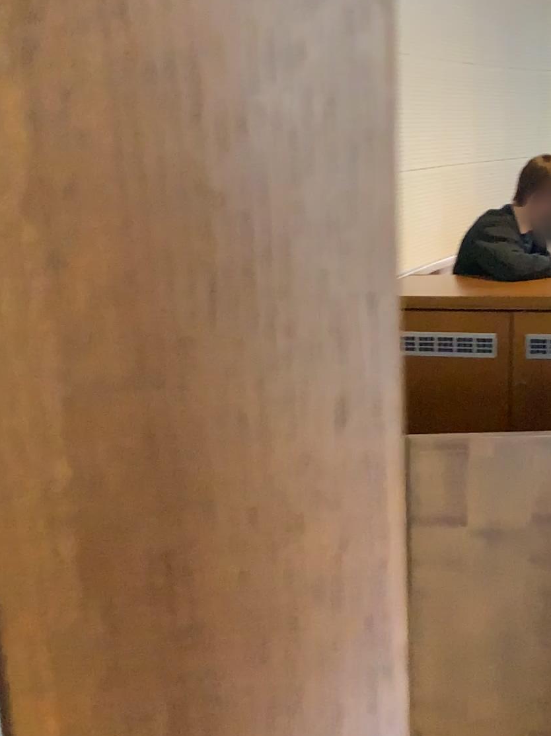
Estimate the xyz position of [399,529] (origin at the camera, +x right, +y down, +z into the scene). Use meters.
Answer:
(0.06, 0.08, 0.50)

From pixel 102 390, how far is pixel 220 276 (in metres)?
0.04

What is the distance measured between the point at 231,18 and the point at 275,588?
0.46ft

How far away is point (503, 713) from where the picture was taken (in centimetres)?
197

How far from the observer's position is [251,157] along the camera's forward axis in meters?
0.25

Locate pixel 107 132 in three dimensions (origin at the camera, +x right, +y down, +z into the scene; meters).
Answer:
(-0.04, -0.05, 0.25)

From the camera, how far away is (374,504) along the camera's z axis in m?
0.28

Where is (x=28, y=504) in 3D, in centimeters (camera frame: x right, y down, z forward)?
(-6, 3, 27)

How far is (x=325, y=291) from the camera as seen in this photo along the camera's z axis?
0.26m

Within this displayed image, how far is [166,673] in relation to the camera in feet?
0.91

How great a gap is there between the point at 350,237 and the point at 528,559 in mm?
1746

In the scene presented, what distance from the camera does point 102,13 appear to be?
244mm

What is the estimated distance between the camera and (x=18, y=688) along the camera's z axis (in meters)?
0.29

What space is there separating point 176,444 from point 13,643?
0.24 feet

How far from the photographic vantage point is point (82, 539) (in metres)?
0.27

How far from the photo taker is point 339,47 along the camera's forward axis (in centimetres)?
25

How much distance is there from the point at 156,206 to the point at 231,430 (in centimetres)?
6
